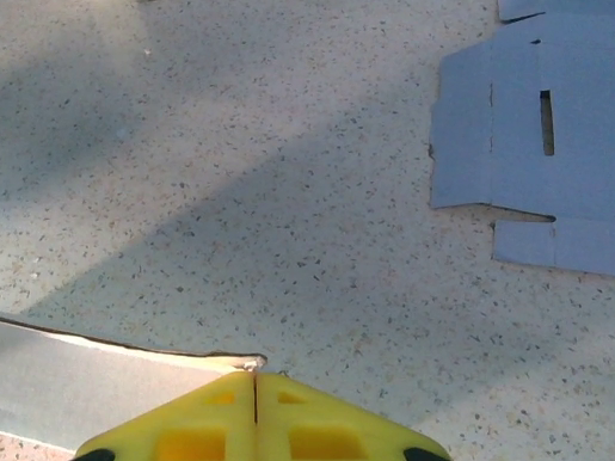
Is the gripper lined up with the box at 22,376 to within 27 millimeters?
No.
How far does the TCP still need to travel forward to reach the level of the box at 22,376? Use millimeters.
Around 20 millimeters forward.
